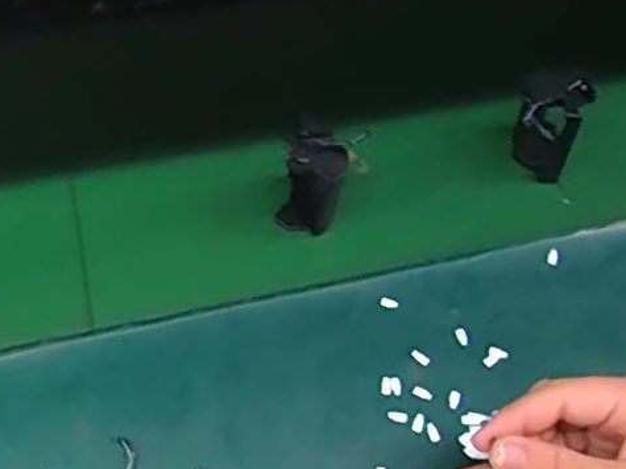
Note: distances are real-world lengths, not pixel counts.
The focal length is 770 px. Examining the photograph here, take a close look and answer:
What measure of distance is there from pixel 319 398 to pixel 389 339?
0.193ft

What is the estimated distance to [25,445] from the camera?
1.417 feet

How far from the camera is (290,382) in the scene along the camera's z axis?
463 millimetres

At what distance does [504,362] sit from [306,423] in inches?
5.02

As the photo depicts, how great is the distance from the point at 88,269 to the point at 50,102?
0.263m

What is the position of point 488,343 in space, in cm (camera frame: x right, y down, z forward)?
(10.7, 6.7, 48.9)

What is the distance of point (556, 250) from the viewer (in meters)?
0.519

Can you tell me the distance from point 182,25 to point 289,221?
0.873 feet

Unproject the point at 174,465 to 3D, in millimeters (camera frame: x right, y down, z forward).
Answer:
(-78, 131, 433)

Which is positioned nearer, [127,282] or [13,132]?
[127,282]

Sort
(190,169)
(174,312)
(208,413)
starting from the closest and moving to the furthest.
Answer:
(208,413) → (174,312) → (190,169)

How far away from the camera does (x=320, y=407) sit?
45.9 centimetres

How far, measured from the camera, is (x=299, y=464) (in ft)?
1.447

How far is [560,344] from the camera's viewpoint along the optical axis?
496 mm

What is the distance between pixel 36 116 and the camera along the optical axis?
707 mm

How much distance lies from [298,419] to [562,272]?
7.73 inches

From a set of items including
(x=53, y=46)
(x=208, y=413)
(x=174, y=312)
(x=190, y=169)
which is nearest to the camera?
(x=208, y=413)

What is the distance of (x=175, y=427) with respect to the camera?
1.451 feet

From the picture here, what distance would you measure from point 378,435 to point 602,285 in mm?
178

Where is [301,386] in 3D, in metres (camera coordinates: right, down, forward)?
(-0.007, 0.091, 0.463)

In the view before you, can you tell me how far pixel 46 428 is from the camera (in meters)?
0.438

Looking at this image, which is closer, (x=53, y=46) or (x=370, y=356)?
(x=370, y=356)

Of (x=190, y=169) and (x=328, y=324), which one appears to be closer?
(x=328, y=324)
